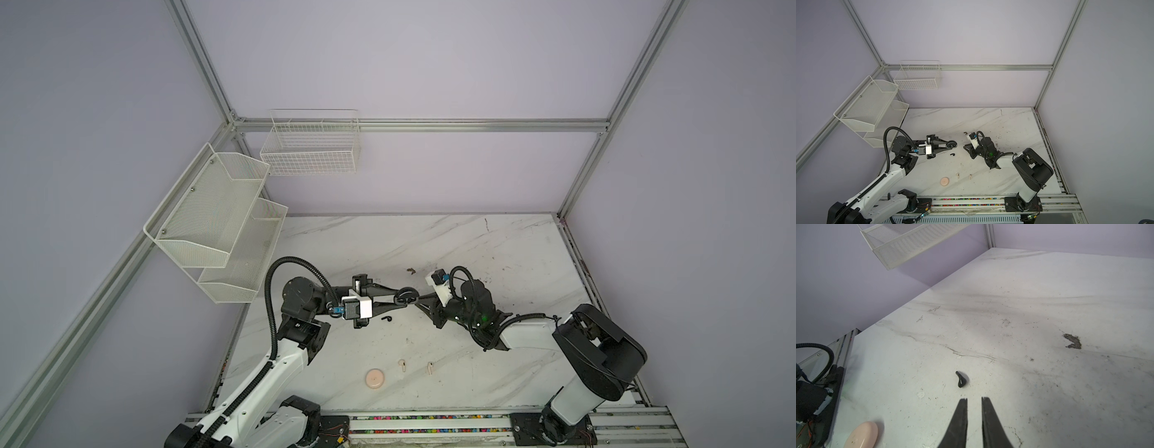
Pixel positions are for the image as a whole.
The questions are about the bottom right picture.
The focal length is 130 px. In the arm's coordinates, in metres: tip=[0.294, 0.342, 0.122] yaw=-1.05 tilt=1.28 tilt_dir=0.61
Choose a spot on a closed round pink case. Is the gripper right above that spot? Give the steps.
Closed round pink case: at (861, 434)
Going straight down, the gripper lands at: (996, 434)
Gap right in the picture ≈ -0.211 m
Gap up in the picture ≈ 0.006 m
Picture right, in the arm's axes = (cos(yaw), sin(yaw)) = (cos(-1.05), sin(-1.05)) = (0.498, -0.867)
Picture up, in the arm's axes = (-sin(yaw), cos(yaw)) = (0.867, 0.498)
Move = gap right × picture right + gap up × picture up = -0.211 × (0.498, -0.867) + 0.006 × (0.867, 0.498) = (-0.100, 0.186) m
Goal = tip + move = (0.294, 0.342) + (-0.100, 0.186) = (0.194, 0.528) m
Distance to move = √((-0.100)² + 0.186²) = 0.211 m
Lined up (within 0.02 m)? 0.211 ≥ 0.02, so no
